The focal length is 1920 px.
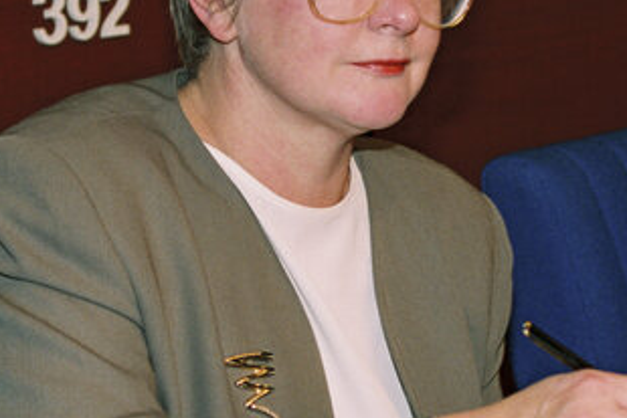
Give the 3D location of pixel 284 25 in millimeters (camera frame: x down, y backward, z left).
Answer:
(-171, -1785, 27)

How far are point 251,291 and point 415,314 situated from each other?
0.22m

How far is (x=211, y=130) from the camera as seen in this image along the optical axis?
185 cm

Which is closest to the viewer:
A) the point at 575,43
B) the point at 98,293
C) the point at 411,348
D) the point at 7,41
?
the point at 98,293

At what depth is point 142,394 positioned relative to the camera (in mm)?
1580

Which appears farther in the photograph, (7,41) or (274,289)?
(7,41)

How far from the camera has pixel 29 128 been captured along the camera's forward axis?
172cm

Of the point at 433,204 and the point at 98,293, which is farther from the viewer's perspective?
the point at 433,204

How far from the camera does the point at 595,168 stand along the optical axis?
2412 mm

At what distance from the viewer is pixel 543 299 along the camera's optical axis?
7.82ft

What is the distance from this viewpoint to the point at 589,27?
3.19 m

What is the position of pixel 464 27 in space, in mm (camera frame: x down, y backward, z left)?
(-287, -3027, -237)

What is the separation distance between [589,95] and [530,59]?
0.16 meters

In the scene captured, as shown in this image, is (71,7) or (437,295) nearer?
(437,295)

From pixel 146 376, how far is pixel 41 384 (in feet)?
0.38

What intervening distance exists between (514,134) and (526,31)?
6.6 inches

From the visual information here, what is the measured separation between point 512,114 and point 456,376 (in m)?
1.26

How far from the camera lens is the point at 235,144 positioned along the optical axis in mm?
1835

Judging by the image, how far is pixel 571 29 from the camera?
317cm

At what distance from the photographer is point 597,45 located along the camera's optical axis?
3.21 meters

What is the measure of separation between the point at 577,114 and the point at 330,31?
1.50 meters

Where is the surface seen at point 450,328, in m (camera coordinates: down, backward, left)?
(0.12, -1.93, -0.14)

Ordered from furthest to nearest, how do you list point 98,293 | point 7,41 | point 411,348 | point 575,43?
1. point 575,43
2. point 7,41
3. point 411,348
4. point 98,293
